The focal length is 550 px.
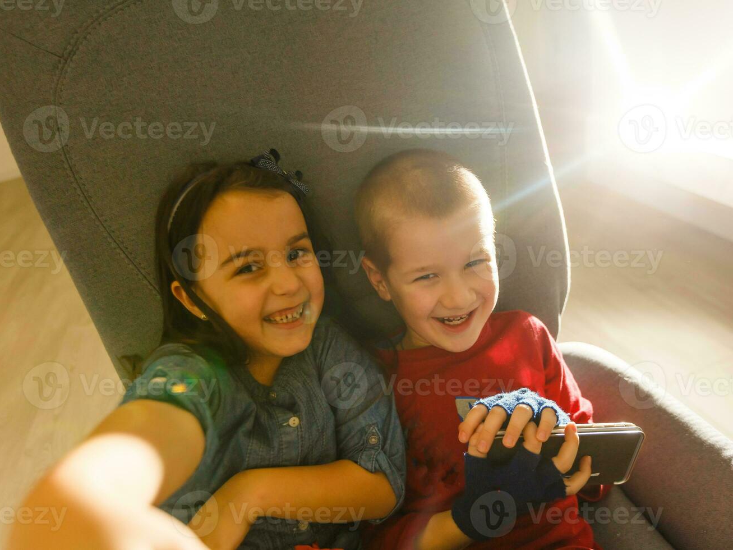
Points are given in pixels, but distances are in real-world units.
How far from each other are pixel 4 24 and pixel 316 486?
2.13 feet

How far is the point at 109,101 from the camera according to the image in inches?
26.5

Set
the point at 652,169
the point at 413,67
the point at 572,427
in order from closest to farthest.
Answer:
1. the point at 572,427
2. the point at 413,67
3. the point at 652,169

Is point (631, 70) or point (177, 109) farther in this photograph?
point (631, 70)

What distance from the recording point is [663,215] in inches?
82.9

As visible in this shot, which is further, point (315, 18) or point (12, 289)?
point (12, 289)

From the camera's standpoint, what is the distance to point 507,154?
85 cm

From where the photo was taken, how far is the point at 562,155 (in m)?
2.52

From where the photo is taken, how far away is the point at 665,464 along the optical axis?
2.59ft

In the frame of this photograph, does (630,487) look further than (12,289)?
No

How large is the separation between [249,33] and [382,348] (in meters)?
0.49

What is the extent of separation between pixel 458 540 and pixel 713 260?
1582 millimetres

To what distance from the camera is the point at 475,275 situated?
2.59 ft

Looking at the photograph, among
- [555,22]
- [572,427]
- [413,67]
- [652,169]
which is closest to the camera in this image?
[572,427]

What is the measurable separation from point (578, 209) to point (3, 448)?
212 cm

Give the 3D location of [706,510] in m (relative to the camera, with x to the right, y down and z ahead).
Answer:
(0.46, 0.32, 0.73)

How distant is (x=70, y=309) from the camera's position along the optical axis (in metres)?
2.08

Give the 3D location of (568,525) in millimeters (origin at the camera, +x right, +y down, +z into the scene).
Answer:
(276, 342, 747)

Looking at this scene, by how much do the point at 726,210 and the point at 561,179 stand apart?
29.1 inches

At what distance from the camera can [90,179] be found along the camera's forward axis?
693 millimetres

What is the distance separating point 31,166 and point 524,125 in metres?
0.67

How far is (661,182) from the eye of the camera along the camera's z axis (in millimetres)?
2067

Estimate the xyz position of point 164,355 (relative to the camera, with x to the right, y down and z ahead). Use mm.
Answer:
(-249, 99, 691)
